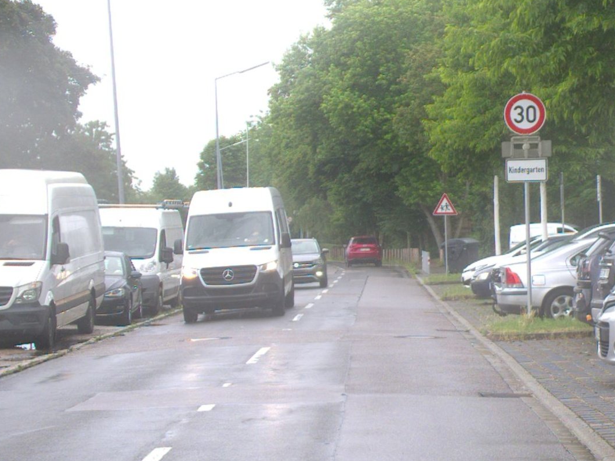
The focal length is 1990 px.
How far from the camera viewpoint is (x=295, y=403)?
1717cm

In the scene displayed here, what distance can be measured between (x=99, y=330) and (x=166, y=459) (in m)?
21.3

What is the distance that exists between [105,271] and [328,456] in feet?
70.9

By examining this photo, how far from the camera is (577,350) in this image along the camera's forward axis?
77.5 ft

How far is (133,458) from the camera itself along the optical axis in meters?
13.0

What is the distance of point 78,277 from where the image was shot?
31.5m

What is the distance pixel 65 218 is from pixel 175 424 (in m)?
16.0

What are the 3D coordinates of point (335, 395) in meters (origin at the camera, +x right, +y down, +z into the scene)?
(0.25, 1.48, 17.94)

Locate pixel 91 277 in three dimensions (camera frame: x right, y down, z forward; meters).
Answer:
(-3.54, 0.77, 32.84)

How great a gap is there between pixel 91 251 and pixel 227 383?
44.0 feet

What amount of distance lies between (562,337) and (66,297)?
8172 millimetres

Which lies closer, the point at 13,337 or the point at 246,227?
the point at 13,337

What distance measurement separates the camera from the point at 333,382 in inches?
772

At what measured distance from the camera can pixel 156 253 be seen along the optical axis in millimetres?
44619

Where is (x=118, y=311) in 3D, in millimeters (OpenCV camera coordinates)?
(-3671, 1573, 38882)

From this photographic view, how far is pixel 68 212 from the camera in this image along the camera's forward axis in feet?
103

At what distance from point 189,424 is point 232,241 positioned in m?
23.0

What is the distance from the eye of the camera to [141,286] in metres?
39.1

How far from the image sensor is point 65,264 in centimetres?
3054
